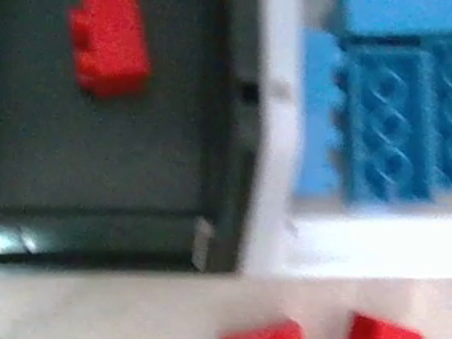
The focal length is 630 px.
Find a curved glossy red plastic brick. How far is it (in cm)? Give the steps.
Position in the image: (107, 35)
Endpoints: (71, 29), (141, 19)
Size in the image = sqrt((141 - 71)^2 + (29 - 19)^2) = 71 px
Actual size ≈ 2.7 cm
Distance from the camera = focal length * actual size / size in the image = 630 * 2.7 / 71 = 24.0 cm
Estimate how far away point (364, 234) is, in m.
0.225
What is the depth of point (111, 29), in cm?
23.4
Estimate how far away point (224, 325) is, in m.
0.265
